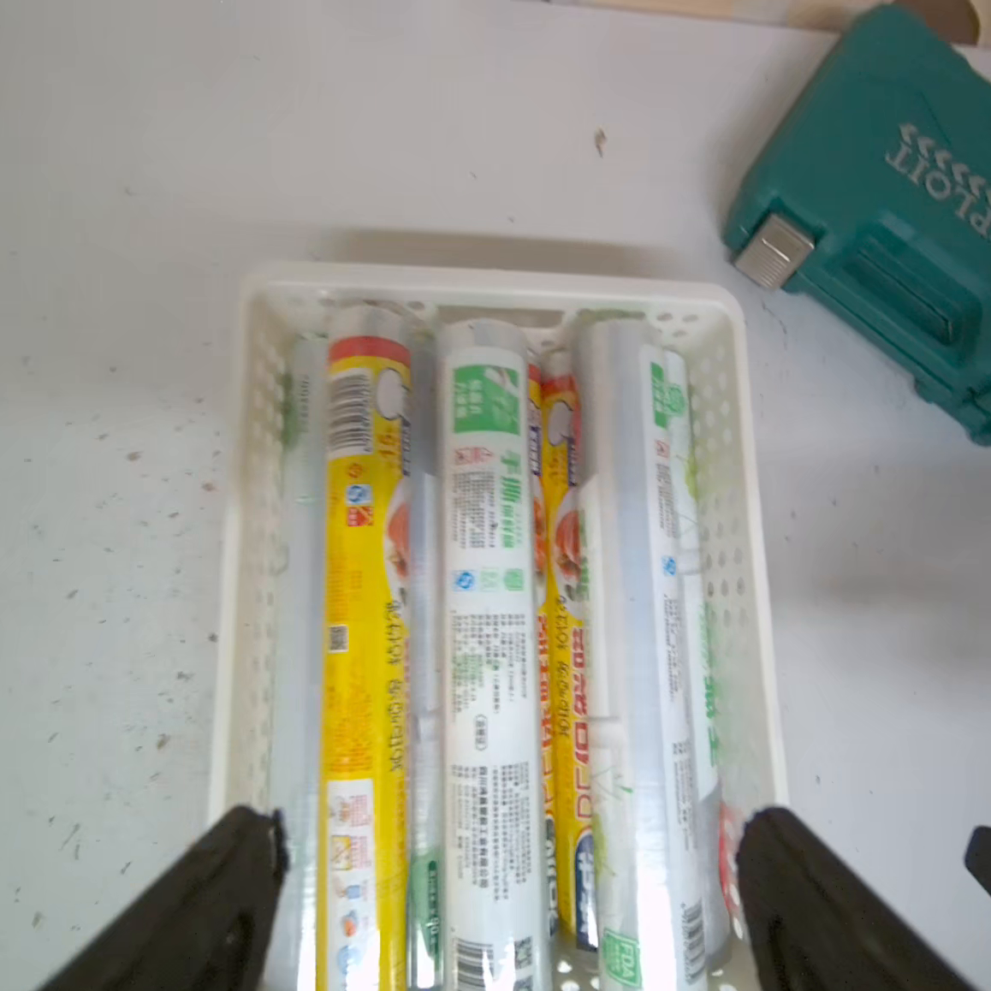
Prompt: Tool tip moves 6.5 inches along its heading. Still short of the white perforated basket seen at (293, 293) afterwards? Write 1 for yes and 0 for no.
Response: 1

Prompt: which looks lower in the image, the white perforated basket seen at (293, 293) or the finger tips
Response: the finger tips

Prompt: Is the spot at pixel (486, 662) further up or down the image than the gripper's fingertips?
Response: up

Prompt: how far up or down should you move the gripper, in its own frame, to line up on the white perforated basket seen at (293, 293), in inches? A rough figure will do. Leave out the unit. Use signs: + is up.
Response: 2

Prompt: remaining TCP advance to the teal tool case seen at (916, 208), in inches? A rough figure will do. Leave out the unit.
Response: 13

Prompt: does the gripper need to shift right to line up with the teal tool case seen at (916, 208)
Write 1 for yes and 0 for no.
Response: 1

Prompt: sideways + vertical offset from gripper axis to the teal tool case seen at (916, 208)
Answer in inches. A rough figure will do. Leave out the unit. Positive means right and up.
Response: [10, 3]

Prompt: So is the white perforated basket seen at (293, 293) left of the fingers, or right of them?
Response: left

